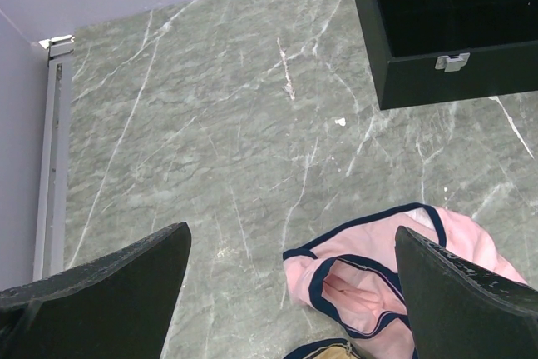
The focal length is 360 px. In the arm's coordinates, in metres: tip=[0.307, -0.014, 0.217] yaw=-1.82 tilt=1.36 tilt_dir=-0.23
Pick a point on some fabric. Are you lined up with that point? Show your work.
Fabric: pixel (339, 268)
Where the gripper would land if lowered vertically: (314, 297)
Error right in the picture ≈ 0.020 m
Error up in the picture ≈ 0.029 m
Picture right, in the arm's axes = (cos(yaw), sin(yaw)) = (cos(-1.82), sin(-1.82)) = (-0.247, -0.969)
Picture up, in the arm's axes = (-sin(yaw), cos(yaw)) = (0.969, -0.247)
Move = error right × picture right + error up × picture up = 0.020 × (-0.247, -0.969) + 0.029 × (0.969, -0.247) = (0.023, -0.027) m
New position = tip + move = (0.307, -0.014) + (0.023, -0.027) = (0.330, -0.041) m
Distance to move = √(0.023² + (-0.027)²) = 0.035 m
Lined up (within 0.02 m)? 0.035 ≥ 0.02, so no
